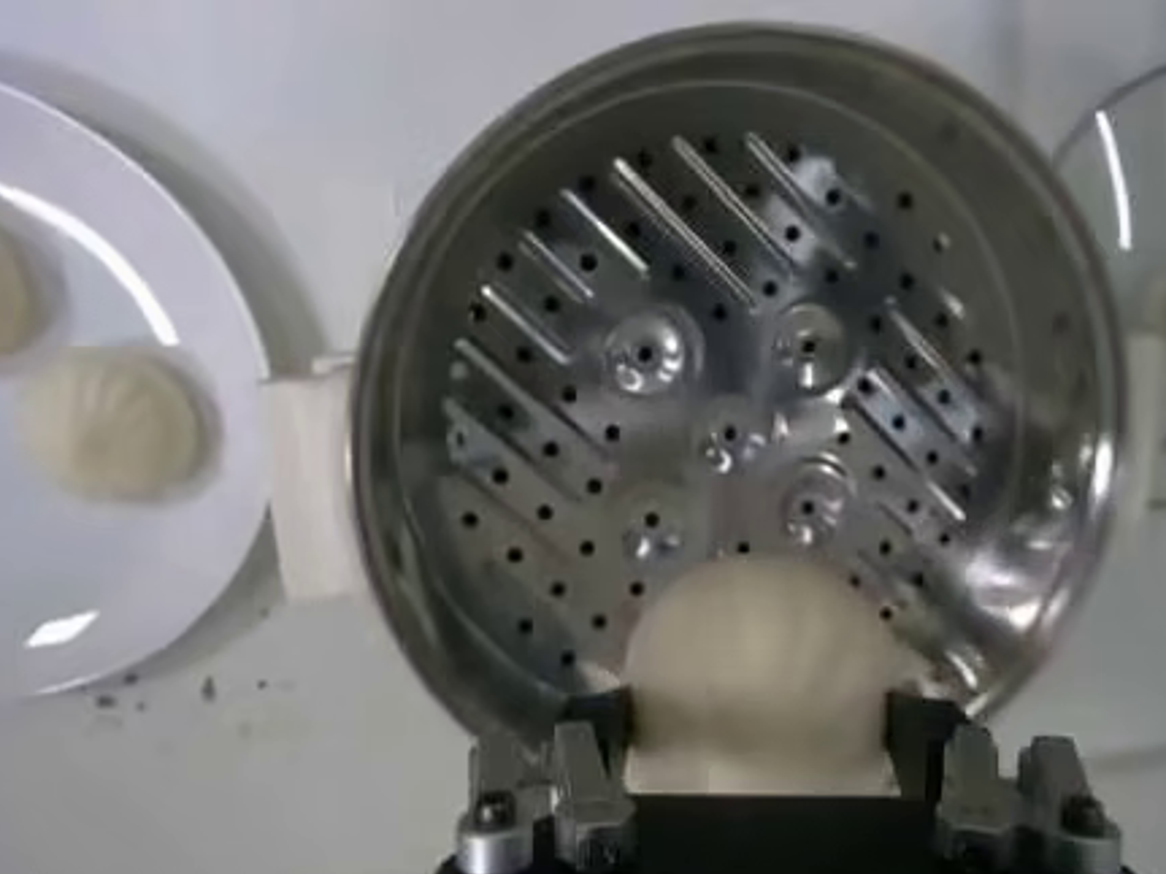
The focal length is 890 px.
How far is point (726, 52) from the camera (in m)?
0.29
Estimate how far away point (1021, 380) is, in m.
0.41
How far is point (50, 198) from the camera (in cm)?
43.1
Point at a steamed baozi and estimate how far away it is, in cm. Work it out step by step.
Location: (114, 434)
Opposite edges: (20, 424), (201, 424)
Span in pixels = 201 − 20 = 181 px
Real span ≈ 9.0 cm
Distance from the camera = focal length × real span / span in pixels = 890 × 9.0 / 181 = 44.3 cm
